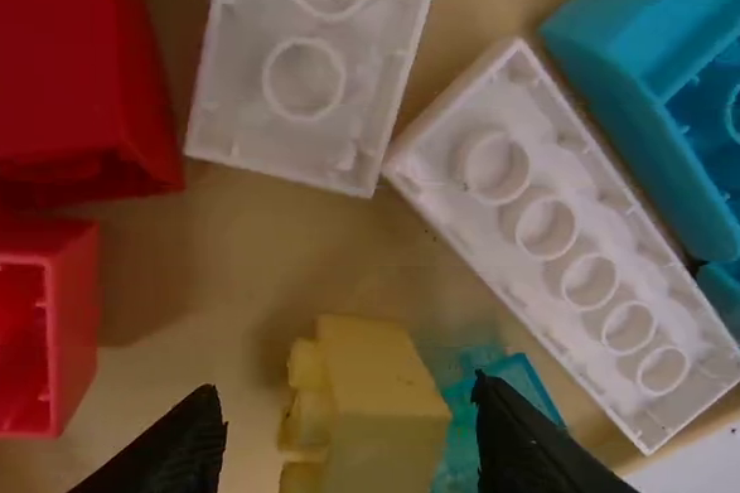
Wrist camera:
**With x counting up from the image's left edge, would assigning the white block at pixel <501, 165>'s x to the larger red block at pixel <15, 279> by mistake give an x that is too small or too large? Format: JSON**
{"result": "too large"}

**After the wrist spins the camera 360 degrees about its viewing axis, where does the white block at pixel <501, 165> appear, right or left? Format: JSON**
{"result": "right"}

